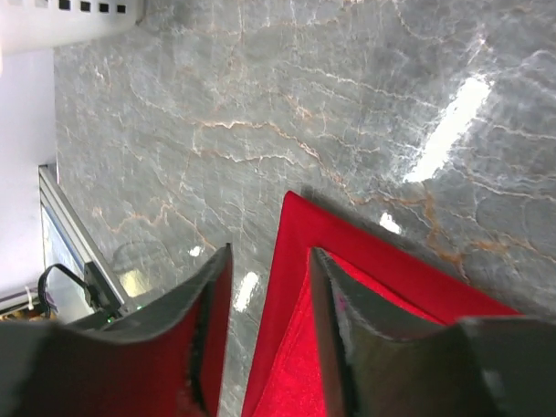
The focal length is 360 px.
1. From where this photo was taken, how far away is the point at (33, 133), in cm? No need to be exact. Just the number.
54
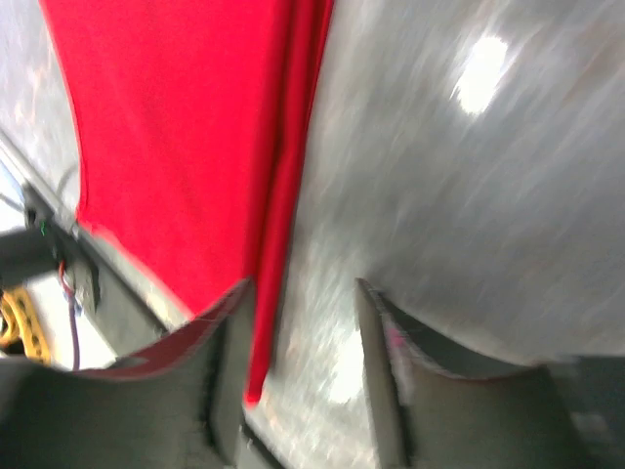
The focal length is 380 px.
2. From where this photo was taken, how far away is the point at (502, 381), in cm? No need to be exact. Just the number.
4
